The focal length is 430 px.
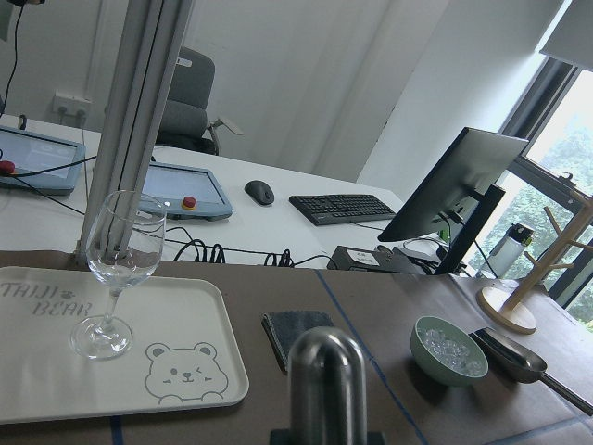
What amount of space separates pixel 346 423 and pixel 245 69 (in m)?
2.672

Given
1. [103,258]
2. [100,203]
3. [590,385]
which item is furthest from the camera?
[590,385]

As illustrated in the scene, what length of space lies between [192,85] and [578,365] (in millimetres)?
1890

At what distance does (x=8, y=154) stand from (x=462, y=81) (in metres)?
2.207

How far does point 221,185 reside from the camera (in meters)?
1.244

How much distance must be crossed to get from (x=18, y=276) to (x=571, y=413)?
946 millimetres

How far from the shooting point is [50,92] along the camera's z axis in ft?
7.457

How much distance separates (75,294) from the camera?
1.885ft

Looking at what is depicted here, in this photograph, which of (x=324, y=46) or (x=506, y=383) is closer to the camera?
(x=506, y=383)

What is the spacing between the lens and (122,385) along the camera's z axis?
0.493 meters

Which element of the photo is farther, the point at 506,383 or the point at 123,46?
the point at 506,383

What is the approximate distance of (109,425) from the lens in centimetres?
45.1

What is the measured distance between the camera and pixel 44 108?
7.565 ft

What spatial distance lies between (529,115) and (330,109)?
1.259 m

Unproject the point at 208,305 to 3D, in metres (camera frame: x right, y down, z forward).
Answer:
(-0.134, 0.122, 0.657)

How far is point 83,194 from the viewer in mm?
949

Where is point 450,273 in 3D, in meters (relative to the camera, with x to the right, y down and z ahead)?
(0.423, 0.132, 1.187)

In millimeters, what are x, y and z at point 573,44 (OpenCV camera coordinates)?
(1476, -964, 2290)

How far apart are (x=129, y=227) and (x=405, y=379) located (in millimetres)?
496

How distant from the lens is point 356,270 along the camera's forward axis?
1029 mm

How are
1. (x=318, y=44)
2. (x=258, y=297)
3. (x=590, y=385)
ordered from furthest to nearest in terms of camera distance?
1. (x=318, y=44)
2. (x=590, y=385)
3. (x=258, y=297)

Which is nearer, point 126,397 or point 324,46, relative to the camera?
point 126,397

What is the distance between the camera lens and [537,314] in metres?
1.113
